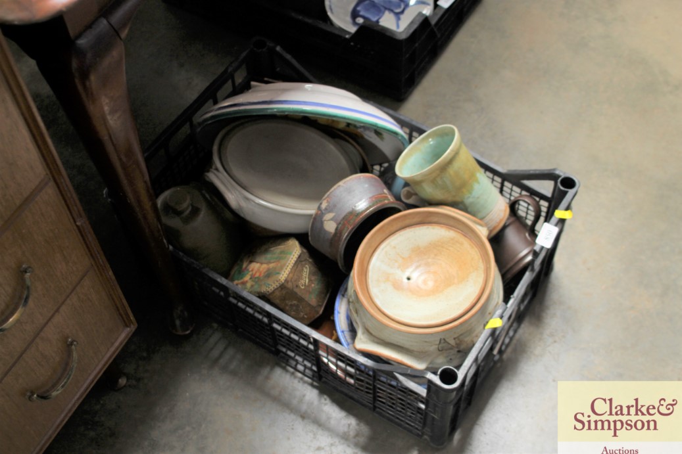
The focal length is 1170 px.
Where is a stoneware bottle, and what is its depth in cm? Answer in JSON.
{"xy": [200, 227], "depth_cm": 172.7}
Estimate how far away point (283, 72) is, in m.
1.931
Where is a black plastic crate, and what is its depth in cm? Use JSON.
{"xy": [319, 349], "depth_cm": 168.0}
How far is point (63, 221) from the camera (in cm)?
142.7
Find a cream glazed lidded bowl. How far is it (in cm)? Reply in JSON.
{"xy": [424, 288], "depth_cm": 164.9}
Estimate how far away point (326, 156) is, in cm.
181.6
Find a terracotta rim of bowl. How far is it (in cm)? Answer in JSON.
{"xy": [415, 221], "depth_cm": 169.3}
